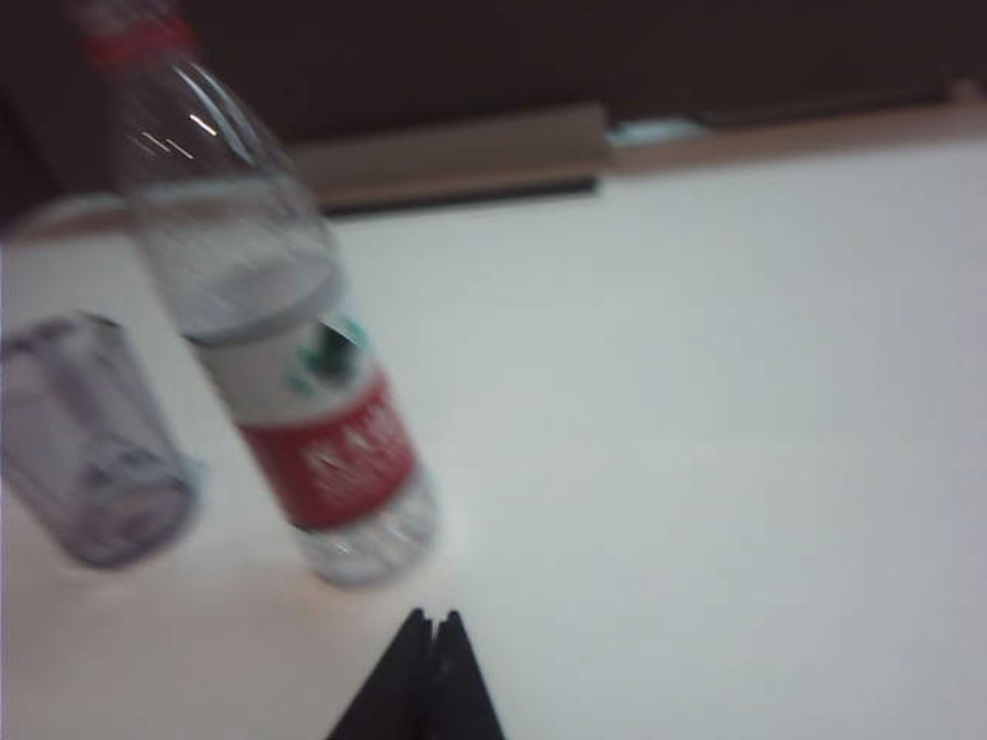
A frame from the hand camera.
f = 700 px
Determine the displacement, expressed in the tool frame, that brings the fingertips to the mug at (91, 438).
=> 0.189 m left; 0.120 m down; 0.200 m forward
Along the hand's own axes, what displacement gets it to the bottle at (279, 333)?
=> 0.071 m left; 0.035 m down; 0.149 m forward
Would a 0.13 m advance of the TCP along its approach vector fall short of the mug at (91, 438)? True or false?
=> true
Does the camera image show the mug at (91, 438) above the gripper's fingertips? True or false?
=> true
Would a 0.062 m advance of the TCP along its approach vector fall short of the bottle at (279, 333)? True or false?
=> true
